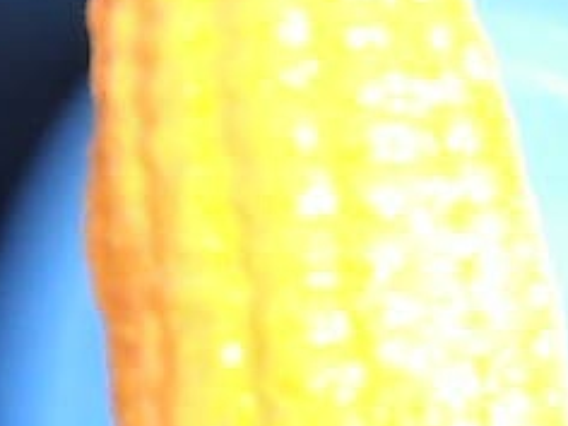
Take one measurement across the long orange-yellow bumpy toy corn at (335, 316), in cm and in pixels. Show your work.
True size ≈ 4.0 cm
Edges: (112, 343), (551, 290)
Size in the image = sqrt((551 - 112)^2 + (343 - 290)^2) = 442 px
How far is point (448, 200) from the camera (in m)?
0.094
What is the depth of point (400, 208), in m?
0.092
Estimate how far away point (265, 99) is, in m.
0.093
